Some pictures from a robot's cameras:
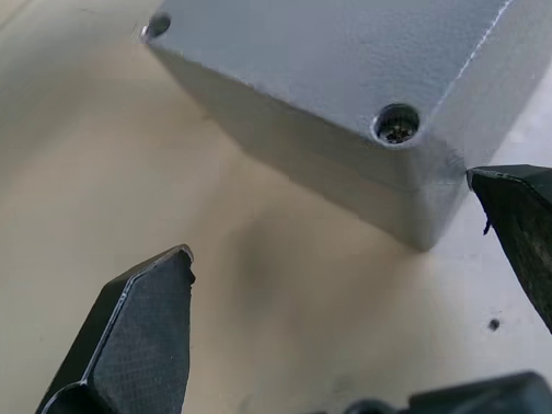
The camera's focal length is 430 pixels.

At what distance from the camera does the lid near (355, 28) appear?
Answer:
8.5 centimeters.
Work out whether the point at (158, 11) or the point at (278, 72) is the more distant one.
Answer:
The point at (158, 11).
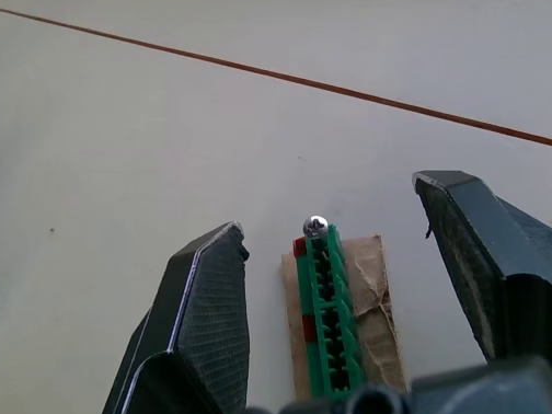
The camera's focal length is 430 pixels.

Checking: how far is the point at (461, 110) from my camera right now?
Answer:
13.4 centimeters.
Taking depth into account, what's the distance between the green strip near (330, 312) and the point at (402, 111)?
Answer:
7.5 centimeters.
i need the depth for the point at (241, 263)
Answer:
11.3 centimeters.
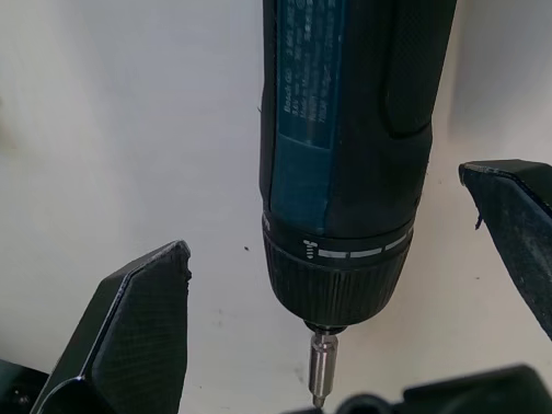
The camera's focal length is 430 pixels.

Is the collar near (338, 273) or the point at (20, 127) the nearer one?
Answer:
The collar near (338, 273).
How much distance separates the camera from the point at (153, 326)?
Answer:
8.3 centimeters.
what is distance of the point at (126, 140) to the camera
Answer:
16.3 centimeters.
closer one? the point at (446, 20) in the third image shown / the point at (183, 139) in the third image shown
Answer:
The point at (446, 20) in the third image shown.
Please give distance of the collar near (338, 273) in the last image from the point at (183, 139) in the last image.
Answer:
7.8 centimeters.
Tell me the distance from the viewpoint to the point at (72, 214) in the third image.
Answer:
19.8 centimeters.
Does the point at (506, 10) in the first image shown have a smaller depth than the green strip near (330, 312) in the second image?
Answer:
Yes.
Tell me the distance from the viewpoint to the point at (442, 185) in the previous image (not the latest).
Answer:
8.3 centimeters.
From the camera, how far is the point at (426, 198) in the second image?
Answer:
10.0 centimeters.
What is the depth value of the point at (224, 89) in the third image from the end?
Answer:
10.7 centimeters.
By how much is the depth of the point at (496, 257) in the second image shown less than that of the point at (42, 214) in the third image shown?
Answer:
14.2 centimeters.
